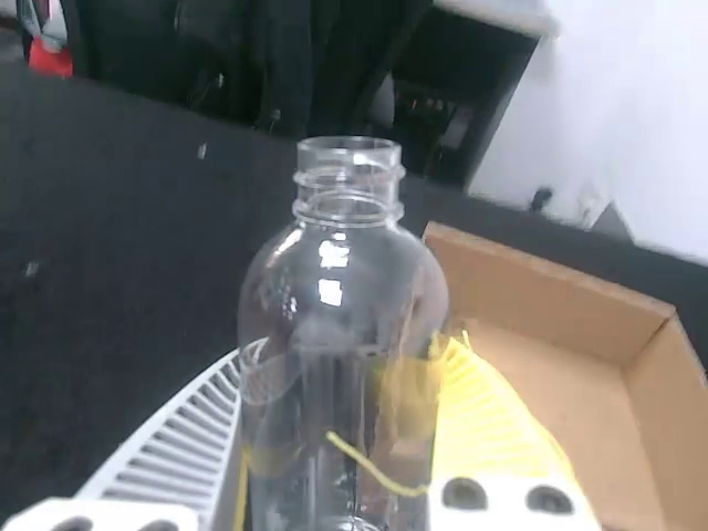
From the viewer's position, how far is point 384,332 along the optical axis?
8.8 centimetres

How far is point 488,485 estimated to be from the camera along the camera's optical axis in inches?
3.02

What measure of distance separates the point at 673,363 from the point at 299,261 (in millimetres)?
324

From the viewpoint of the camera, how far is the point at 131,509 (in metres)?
0.072

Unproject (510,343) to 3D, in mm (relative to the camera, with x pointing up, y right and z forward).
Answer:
(-57, 114, 366)

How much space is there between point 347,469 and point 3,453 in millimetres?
190

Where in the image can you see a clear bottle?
[337,321]

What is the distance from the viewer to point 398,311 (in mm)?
89

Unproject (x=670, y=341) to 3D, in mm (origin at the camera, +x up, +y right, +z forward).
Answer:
(-50, 210, 332)

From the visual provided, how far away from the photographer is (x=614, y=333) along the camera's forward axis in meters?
0.356

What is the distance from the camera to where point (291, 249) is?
94 millimetres

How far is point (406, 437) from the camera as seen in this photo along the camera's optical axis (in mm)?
93

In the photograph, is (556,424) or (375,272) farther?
(556,424)

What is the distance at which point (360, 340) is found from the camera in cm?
8.6

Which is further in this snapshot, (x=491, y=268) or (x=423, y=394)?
(x=491, y=268)

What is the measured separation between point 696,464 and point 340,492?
10.89 inches
